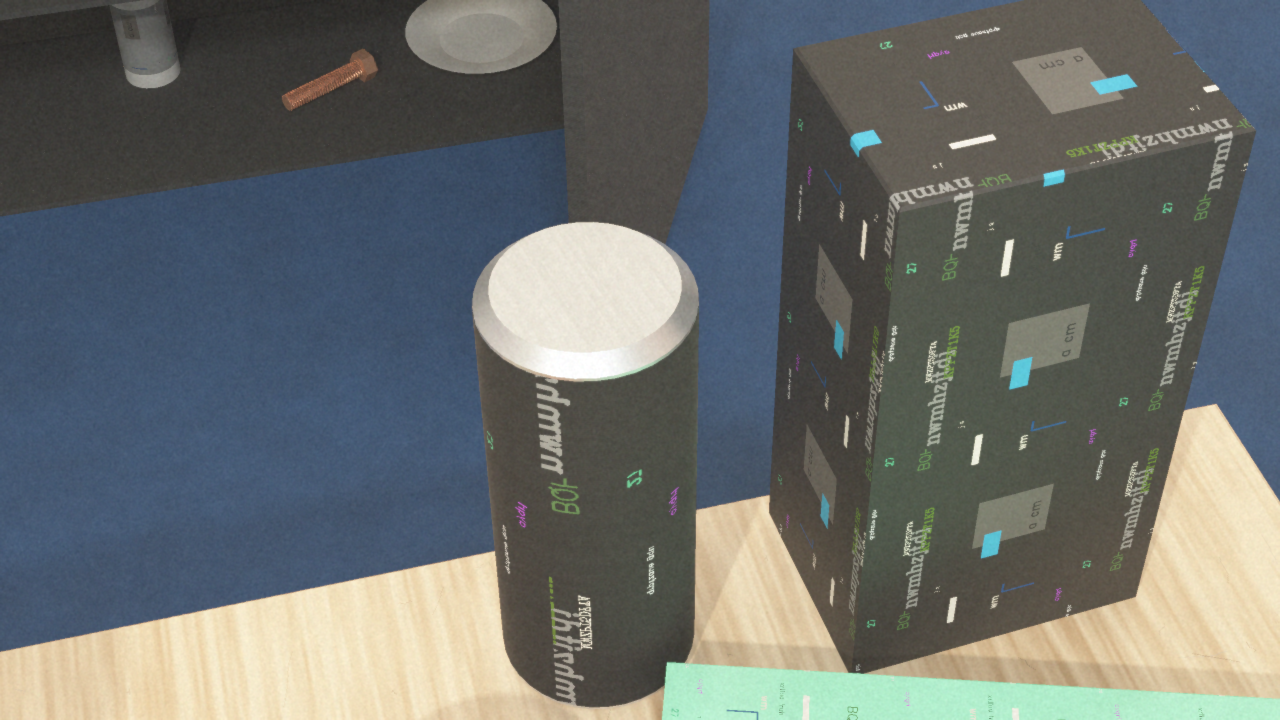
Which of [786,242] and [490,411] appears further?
[786,242]

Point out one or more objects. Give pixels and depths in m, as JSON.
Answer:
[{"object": "box", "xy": [990, 314], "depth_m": 0.467}]

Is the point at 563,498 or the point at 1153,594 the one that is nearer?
the point at 563,498

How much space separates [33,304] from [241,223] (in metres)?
0.19

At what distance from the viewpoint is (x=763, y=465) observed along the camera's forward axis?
60.28 inches

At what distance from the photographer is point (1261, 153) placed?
1.79m

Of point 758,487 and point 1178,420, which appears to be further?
point 758,487

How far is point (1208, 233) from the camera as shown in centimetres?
47.2

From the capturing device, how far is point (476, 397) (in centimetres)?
158.6

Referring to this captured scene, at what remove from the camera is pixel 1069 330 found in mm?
480

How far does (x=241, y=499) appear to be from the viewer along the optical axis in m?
1.51

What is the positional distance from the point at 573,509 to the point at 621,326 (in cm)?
5.2

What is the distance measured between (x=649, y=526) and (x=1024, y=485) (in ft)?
0.33

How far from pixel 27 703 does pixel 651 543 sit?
18.3cm

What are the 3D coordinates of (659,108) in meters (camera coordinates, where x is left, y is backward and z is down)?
(-0.015, -1.581, -0.197)

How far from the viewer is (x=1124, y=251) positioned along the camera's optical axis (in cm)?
46.7

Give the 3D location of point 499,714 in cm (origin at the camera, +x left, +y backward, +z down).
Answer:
(3.8, -54.5, 9.6)

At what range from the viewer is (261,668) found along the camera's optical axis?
55.7 centimetres
